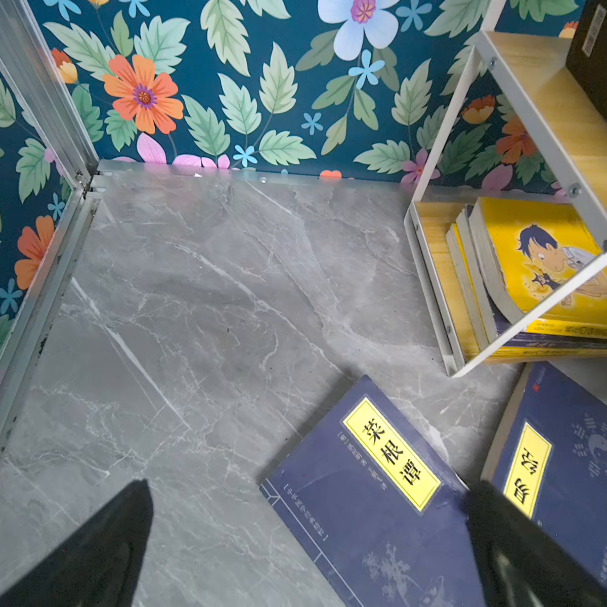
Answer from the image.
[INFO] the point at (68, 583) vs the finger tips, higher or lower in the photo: lower
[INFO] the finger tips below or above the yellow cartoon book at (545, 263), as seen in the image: below
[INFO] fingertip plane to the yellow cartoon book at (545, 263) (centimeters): 25
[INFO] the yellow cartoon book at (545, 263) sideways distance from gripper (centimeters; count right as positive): 23
